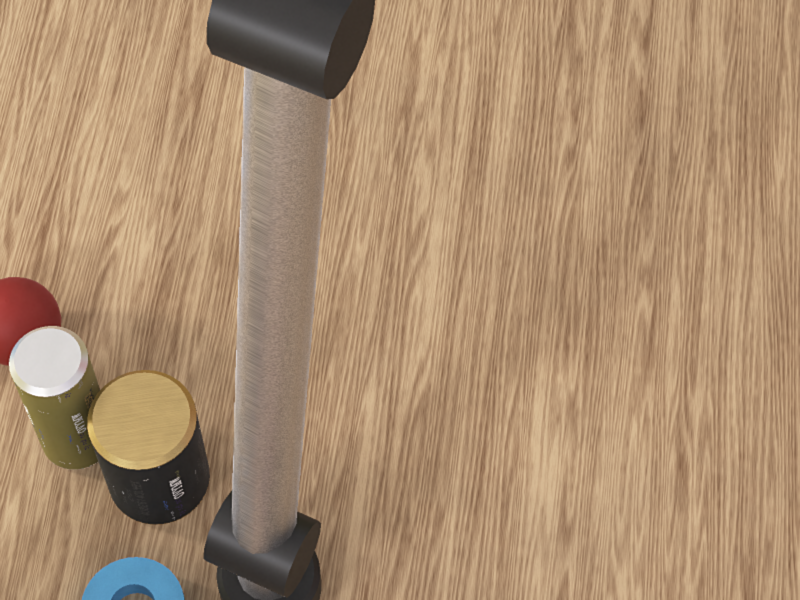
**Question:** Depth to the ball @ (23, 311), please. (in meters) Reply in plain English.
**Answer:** 1.30m from the camera.

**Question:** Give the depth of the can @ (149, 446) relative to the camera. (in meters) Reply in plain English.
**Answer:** The depth is 1.20m.

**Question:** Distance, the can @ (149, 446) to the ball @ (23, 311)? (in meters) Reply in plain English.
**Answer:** roughly 0.17m

